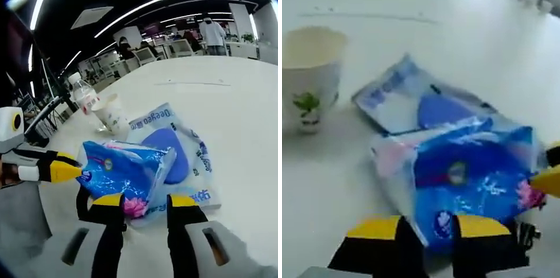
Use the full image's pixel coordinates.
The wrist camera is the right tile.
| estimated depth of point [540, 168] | 19.2 cm |
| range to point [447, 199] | 14.9 cm |
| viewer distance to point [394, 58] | 30.6 cm |
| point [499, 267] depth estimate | 6.8 cm |
